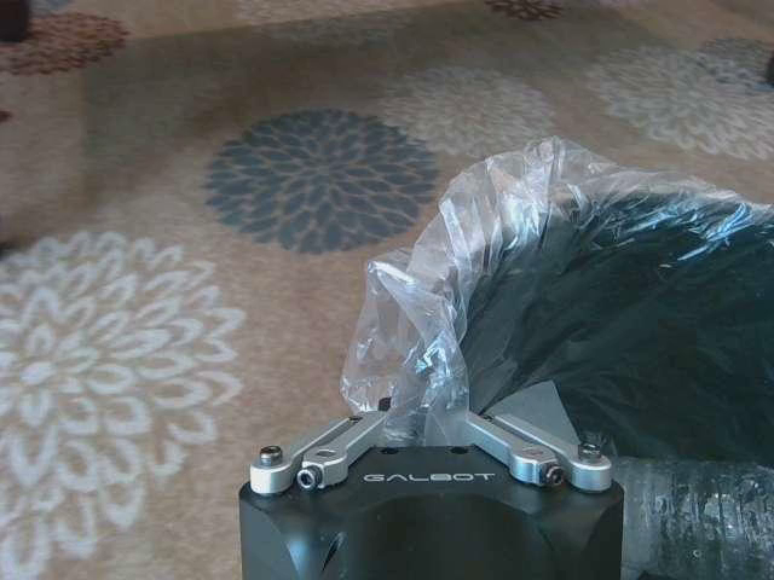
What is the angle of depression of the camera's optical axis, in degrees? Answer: 51
